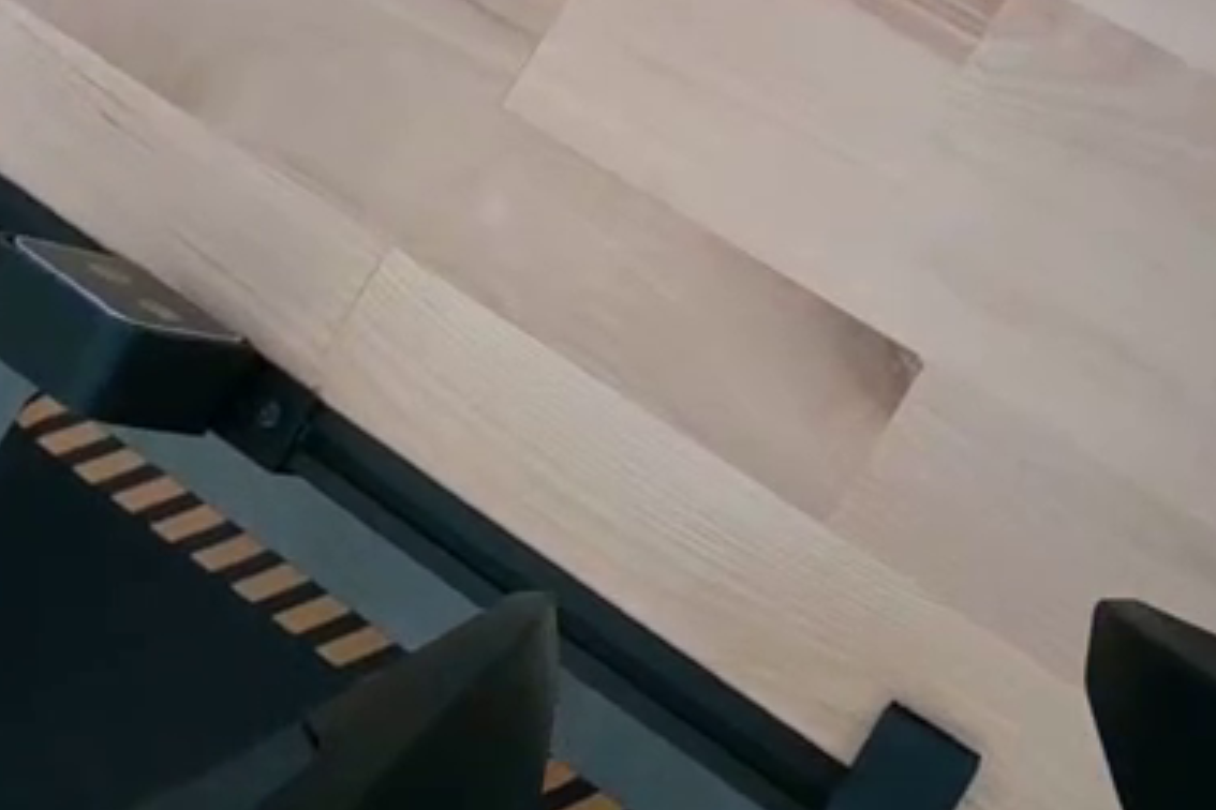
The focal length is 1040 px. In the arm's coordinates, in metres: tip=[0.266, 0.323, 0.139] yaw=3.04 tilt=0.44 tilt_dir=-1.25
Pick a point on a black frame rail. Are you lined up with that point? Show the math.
Black frame rail: at (284, 425)
Going straight down, the gripper lands at: (888, 546)
Offset right in the image: about -0.159 m
Offset up in the image: about 0.030 m
Image right, in the arm's axes = (cos(yaw), sin(yaw)) = (cos(3.04), sin(3.04)) = (-0.995, 0.101)
Image up, in the arm's axes = (-sin(yaw), cos(yaw)) = (-0.101, -0.995)
Move = offset right * image right + offset up * image up = -0.159 * (-0.995, 0.101) + 0.030 * (-0.101, -0.995) = (0.155, -0.046) m
Goal = tip + move = (0.266, 0.323) + (0.155, -0.046) = (0.421, 0.277) m
Distance to move = sqrt(0.155^2 + (-0.046)^2) = 0.162 m
Lined up (within 0.02 m)? 0.162 >= 0.02, so no
